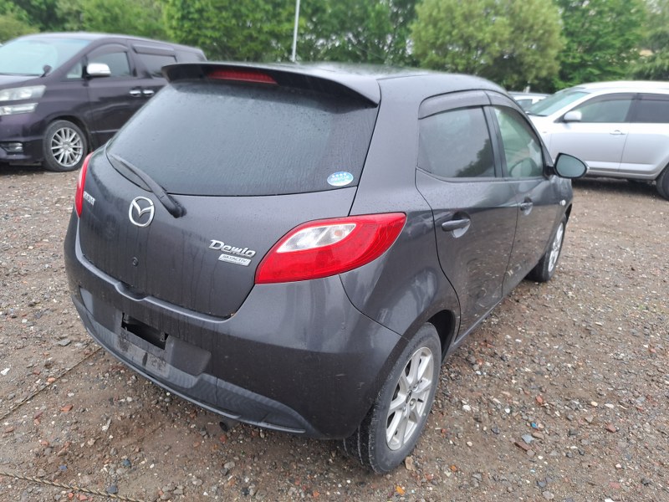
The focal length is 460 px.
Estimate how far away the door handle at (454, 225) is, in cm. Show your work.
Edges: (441, 227), (470, 222)
True size ≈ 10.0 cm
Size in the image = √((470 − 441)² + (227 − 222)²) = 29 px
Depth = focal length × true size / size in the image = 460 × 10.0 / 29 = 158.6 cm
